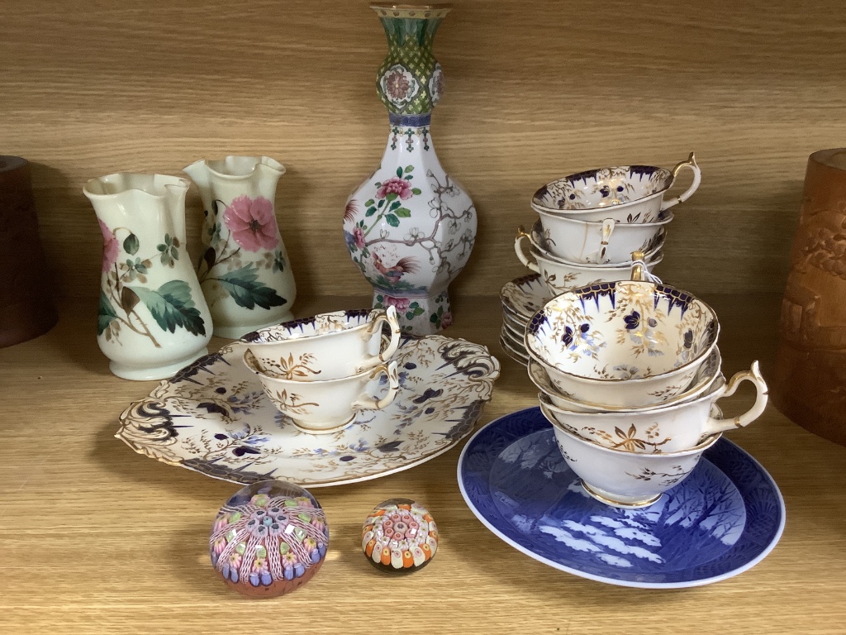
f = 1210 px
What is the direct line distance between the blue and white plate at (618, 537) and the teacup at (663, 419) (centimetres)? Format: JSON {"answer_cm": 7.5}
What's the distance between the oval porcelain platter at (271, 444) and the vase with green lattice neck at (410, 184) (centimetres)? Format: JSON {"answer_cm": 22.3}
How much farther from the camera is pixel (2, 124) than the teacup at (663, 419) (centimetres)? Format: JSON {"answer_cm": 29.7}
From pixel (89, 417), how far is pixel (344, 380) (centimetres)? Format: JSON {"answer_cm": 18.7}
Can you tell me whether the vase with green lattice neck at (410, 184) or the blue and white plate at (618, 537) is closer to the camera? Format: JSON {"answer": "blue and white plate"}
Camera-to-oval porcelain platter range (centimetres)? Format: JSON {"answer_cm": 76.7}
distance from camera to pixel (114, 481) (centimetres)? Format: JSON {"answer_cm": 74.1}
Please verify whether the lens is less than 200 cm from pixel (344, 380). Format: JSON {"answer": true}
